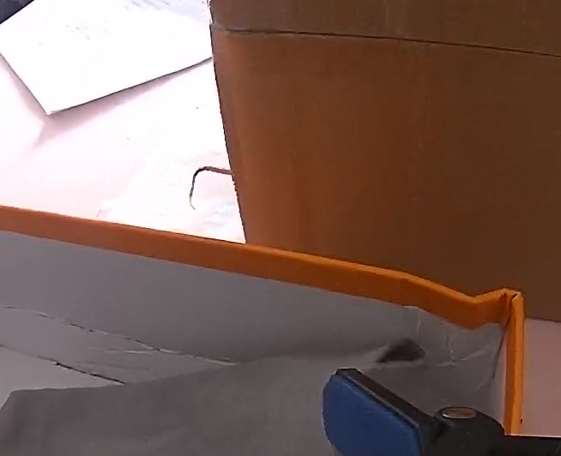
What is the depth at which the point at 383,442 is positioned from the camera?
112mm

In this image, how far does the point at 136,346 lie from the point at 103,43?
14.17 inches

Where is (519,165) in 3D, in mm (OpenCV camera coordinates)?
(96, -24, 243)

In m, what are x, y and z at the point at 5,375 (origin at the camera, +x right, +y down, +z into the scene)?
(-0.130, 0.073, 0.284)

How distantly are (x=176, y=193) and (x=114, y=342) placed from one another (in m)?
0.13

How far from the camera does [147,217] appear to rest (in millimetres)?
364

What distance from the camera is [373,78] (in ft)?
0.76

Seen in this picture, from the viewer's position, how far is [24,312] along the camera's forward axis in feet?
0.94

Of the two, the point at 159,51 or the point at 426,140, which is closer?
the point at 426,140

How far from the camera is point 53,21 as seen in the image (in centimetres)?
60.0

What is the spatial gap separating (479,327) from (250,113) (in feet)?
0.41

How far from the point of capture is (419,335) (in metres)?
0.20

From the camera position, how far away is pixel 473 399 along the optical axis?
0.630ft

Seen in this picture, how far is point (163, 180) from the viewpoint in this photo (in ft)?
1.27

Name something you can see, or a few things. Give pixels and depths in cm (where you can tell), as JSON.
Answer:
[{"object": "cloth", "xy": [143, 447]}, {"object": "large cardboard carton", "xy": [486, 36], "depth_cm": 21.0}]

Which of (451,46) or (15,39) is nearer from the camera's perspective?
(451,46)

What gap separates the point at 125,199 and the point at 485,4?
0.25 metres

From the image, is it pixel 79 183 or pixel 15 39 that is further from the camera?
pixel 15 39
